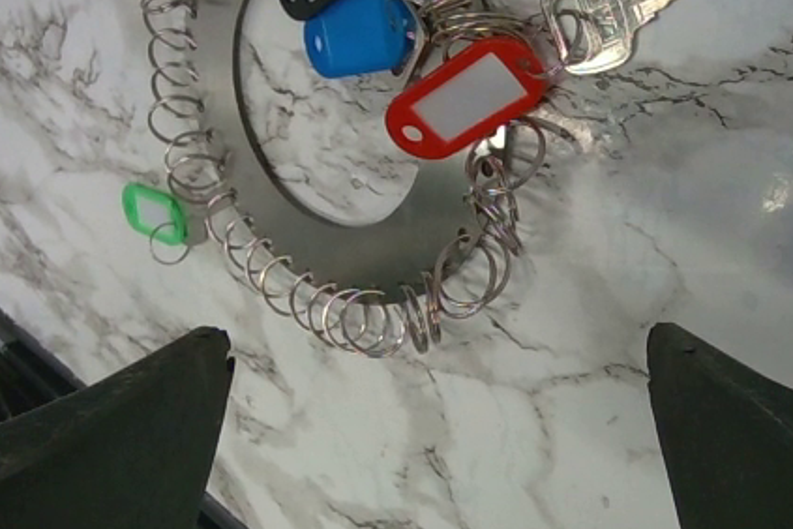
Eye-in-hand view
Rotate this picture by 180°. Which side is the red tag at (490, 83) on relative to the blue tag at (357, 36), left or right?
Options: left | right
-> left
If I drag the blue tag at (357, 36) straight toward the silver key at (606, 4), which way does it move in the image, right or left?
Options: left | right
-> right
After a 180-degree roll of the camera about its lens axis, is the red tag at (490, 83) pictured to the left or right of the green tag at (152, 211)?
Options: right | left
-> left
If the camera were focused on the green tag at (152, 211), would switching to the silver key at (606, 4) mean focusing nearer?
Options: no | yes
-> yes
Trimming the image from the bottom edge upward, which of the silver key at (606, 4) or the green tag at (152, 211) stays visible longer?
Options: the green tag | the silver key
-> the silver key
In a depth map where nearer surfaces are rendered brighter, which of the green tag at (152, 211) or the blue tag at (357, 36) would appear brighter?
Options: the green tag | the blue tag
-> the blue tag
